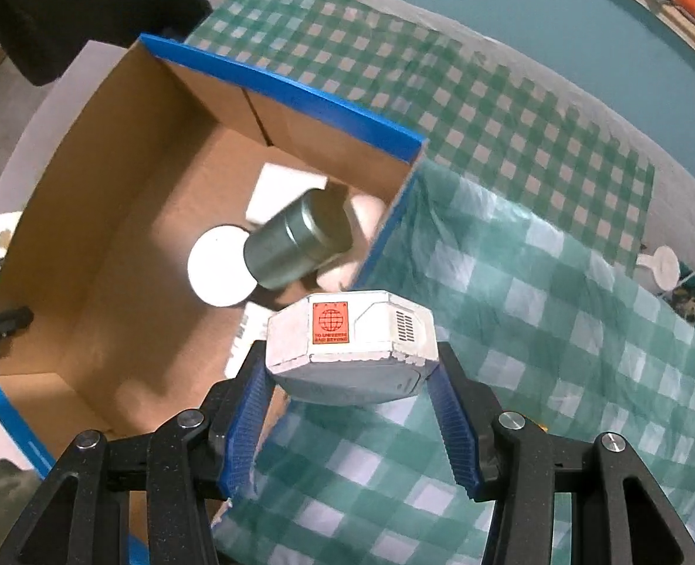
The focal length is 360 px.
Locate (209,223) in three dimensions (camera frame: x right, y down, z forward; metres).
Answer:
(-0.114, -0.047, 0.279)

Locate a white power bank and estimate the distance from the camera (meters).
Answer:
[352, 352], 0.096 meters

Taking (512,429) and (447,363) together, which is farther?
(447,363)

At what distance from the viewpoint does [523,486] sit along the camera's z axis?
5.2 cm

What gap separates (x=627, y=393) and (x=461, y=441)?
29.0cm

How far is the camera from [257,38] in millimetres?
690

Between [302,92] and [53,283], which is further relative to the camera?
[53,283]

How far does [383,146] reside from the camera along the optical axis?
0.611 feet

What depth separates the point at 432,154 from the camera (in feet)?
2.04

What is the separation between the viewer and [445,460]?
25.0 cm

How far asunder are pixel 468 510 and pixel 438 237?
0.23m

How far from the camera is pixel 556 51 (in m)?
0.52

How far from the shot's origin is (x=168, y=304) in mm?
272

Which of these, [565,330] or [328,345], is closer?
[328,345]

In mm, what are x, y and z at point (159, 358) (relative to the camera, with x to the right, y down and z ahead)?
(-156, 65, 267)

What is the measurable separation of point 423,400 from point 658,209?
92.1 centimetres

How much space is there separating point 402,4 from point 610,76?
47.9 centimetres

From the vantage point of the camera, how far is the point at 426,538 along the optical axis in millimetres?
241
